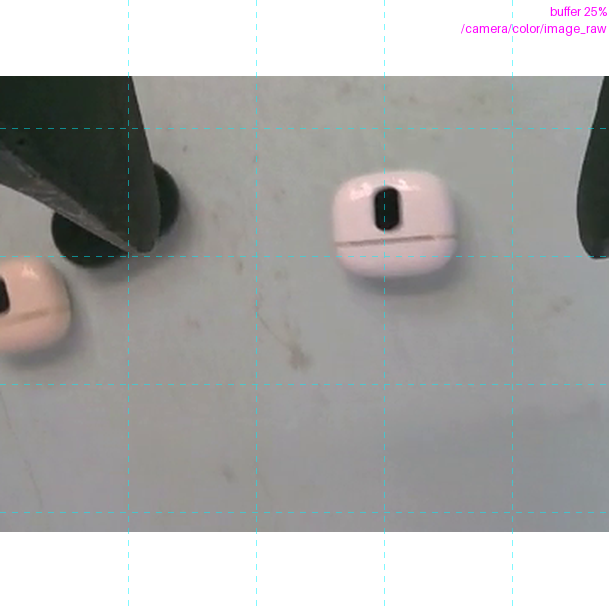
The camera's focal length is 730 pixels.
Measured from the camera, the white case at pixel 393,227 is three hundred seven millimetres away.
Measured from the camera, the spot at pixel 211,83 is three hundred forty-nine millimetres away.
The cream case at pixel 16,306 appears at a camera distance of three hundred sixty-four millimetres.
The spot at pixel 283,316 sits three hundred fifty-one millimetres from the camera.
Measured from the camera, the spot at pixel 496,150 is three hundred fifteen millimetres away.
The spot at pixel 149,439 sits three hundred seventy-seven millimetres from the camera.
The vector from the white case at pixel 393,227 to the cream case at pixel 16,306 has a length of one hundred eighty-nine millimetres.
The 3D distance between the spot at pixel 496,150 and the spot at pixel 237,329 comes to one hundred forty-eight millimetres.
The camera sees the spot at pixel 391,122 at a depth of three hundred twenty-seven millimetres.
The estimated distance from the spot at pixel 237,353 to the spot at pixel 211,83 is one hundred twenty-nine millimetres.
